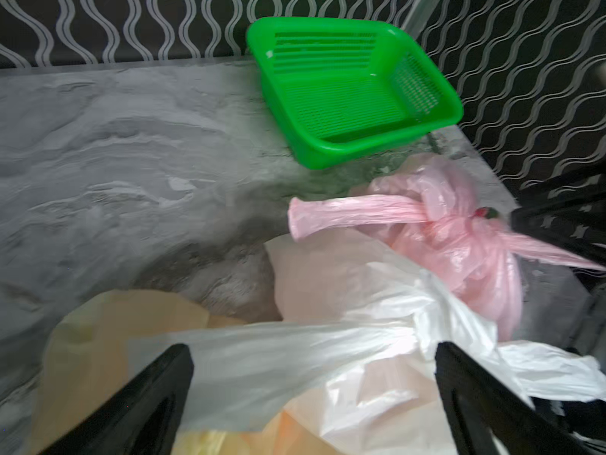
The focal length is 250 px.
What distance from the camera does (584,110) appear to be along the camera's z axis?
0.453 metres

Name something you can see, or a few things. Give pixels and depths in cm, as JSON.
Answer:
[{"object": "knot", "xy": [444, 214], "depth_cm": 24.3}]

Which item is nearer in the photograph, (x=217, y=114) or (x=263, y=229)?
(x=263, y=229)

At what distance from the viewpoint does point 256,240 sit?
362 mm

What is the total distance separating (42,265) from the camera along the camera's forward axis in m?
0.291

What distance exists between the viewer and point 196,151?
39.3 centimetres

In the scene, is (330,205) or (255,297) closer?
(330,205)

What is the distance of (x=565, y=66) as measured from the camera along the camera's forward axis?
0.457 m

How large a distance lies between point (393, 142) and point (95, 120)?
0.438 meters

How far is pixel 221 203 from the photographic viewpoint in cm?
37.1

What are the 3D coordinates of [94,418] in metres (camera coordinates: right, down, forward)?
(-0.051, 0.044, 0.068)

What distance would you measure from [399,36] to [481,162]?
33.7 centimetres

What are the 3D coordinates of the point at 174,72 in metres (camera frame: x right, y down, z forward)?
(-0.220, -0.251, 0.441)

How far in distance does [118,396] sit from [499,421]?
10.1 cm

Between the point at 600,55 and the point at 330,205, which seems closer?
the point at 330,205

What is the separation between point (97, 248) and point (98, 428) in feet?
1.014

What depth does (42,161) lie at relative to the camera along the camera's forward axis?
33.1cm

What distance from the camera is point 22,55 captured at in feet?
1.258
